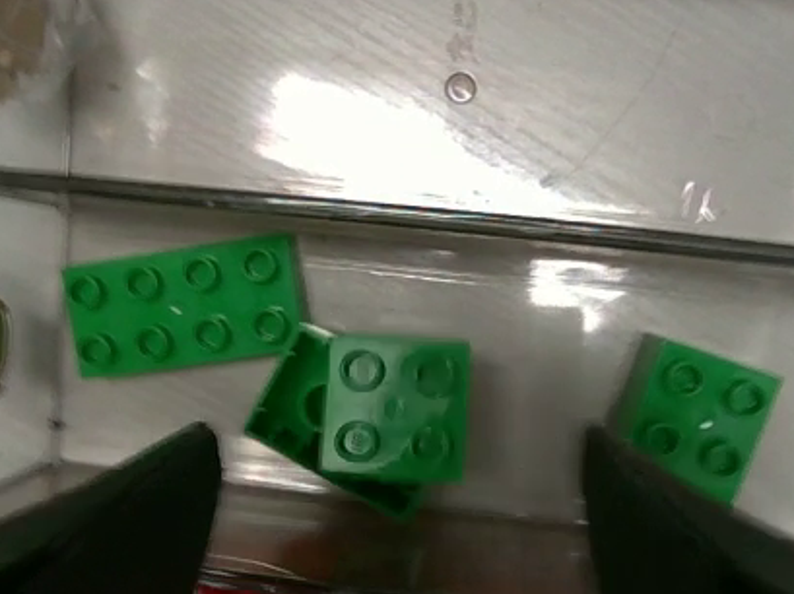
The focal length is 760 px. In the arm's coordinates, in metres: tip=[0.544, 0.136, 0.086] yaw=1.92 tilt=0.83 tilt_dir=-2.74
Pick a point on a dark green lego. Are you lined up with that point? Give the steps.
Dark green lego: pixel (398, 393)
Spot straight below the gripper: (415, 415)
Offset right in the image ≈ -0.005 m
Offset up in the image ≈ 0.005 m
Image right, in the arm's axes = (cos(yaw), sin(yaw)) = (cos(1.92), sin(1.92)) = (-0.342, 0.940)
Image up, in the arm's axes = (-sin(yaw), cos(yaw)) = (-0.940, -0.342)
Move = offset right × image right + offset up × image up = -0.005 × (-0.342, 0.940) + 0.005 × (-0.940, -0.342) = (-0.003, -0.006) m
Target = tip + move = (0.544, 0.136) + (-0.003, -0.006) = (0.541, 0.130) m
Length of the move = √((-0.003)² + (-0.006)²) = 0.007 m
Lined up (within 0.02 m)? 0.007 < 0.02, so yes
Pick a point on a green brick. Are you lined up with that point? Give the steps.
Green brick: pixel (162, 311)
Spot straight below the gripper: (415, 415)
Offset right in the image ≈ -0.070 m
Offset up in the image ≈ 0.024 m
Image right, in the arm's axes = (cos(yaw), sin(yaw)) = (cos(1.92), sin(1.92)) = (-0.342, 0.940)
Image up, in the arm's axes = (-sin(yaw), cos(yaw)) = (-0.940, -0.342)
Move = offset right × image right + offset up × image up = -0.070 × (-0.342, 0.940) + 0.024 × (-0.940, -0.342) = (0.001, -0.074) m
Target = tip + move = (0.544, 0.136) + (0.001, -0.074) = (0.545, 0.062) m
Length of the move = √(0.001² + (-0.074)²) = 0.074 m
Lined up (within 0.02 m)? 0.074 ≥ 0.02, so no
